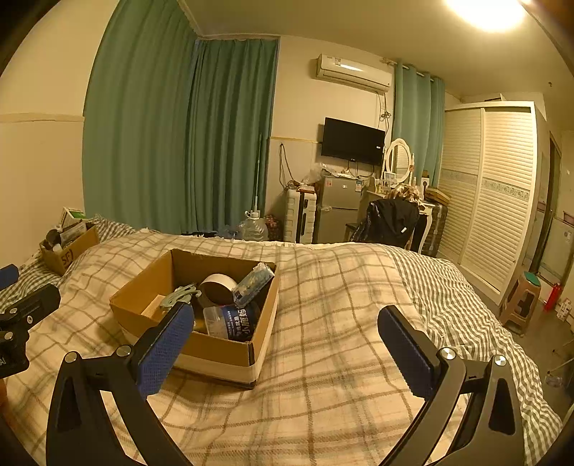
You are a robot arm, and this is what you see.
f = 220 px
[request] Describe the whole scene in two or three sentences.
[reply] A cardboard box holding a roll of tape and other packaged items sits on a bed with a plaid cover, with black gripper fingers in the foreground. Behind the bed are green curtains, a wall-mounted TV, an air conditioner and a white wardrobe with louvred doors. A round mirror and a dark bag are also near the back wall.
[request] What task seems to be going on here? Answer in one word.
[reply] Sorting
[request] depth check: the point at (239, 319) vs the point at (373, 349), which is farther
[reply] point at (239, 319)
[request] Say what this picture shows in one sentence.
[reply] It shows a bedroom seen from a gripper's camera, with an open box of assorted items on the bed.
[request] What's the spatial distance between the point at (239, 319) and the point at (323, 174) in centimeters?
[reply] 202.1
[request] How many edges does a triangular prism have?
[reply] Nine edges
